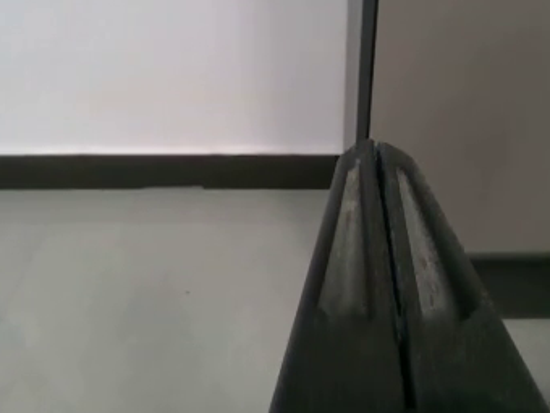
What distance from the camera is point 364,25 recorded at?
1.081 ft

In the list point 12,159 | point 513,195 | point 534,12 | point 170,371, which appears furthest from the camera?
point 12,159

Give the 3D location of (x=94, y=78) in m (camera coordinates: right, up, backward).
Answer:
(-0.216, 0.155, -0.657)

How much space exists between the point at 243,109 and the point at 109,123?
17.6 centimetres

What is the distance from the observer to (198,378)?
581 millimetres

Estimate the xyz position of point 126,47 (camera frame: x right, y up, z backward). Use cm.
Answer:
(-16.9, 18.3, -62.3)

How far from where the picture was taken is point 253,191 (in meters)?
0.770

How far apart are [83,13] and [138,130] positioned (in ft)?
0.551

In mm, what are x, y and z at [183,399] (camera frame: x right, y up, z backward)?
(-92, -199, -567)

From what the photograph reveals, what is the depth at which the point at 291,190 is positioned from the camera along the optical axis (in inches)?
30.31

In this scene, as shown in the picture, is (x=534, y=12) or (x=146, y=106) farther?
(x=146, y=106)

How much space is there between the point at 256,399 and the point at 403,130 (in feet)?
1.077

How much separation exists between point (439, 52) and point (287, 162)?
1.331ft

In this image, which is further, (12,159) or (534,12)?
(12,159)

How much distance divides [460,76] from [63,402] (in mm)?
500

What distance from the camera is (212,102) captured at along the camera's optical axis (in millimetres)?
679

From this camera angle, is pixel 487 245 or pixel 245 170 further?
pixel 245 170

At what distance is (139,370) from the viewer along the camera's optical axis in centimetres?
59.3

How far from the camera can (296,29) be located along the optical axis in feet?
1.958

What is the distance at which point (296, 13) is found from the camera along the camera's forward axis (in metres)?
0.582

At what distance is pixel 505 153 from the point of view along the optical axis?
16.17 inches

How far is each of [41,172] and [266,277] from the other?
353mm

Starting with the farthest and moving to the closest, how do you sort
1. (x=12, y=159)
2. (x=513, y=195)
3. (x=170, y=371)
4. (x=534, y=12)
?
(x=12, y=159)
(x=170, y=371)
(x=513, y=195)
(x=534, y=12)
